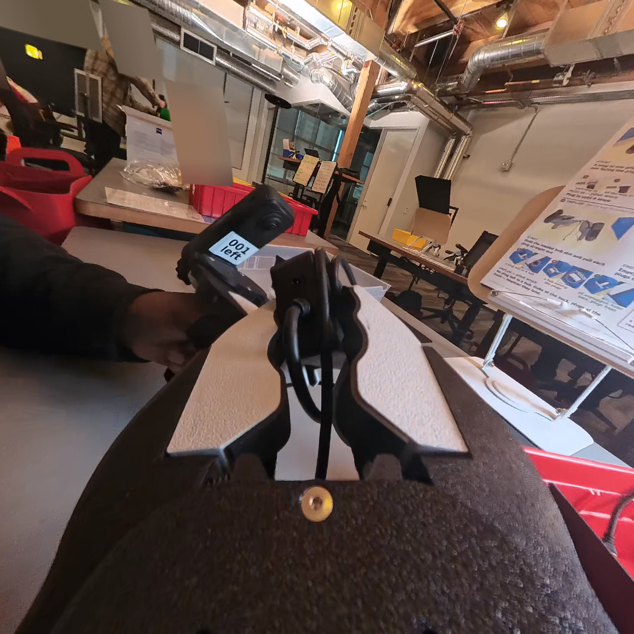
From the viewpoint of this photo, the printed instruction sheet at [566, 274] is 41.5 cm away.
From the viewpoint of this photo, the point at [497, 21] is 316.0 cm away.
From the viewpoint of this photo, the dark sleeve at [79, 310] is 26.1 cm away.
From the viewpoint of this photo, the point at [558, 414] is 45.0 cm away.
From the viewpoint of this photo, the point at [452, 85] is 372.7 cm away.
From the viewpoint of this photo, the point at [615, 337] is 35.4 cm away.
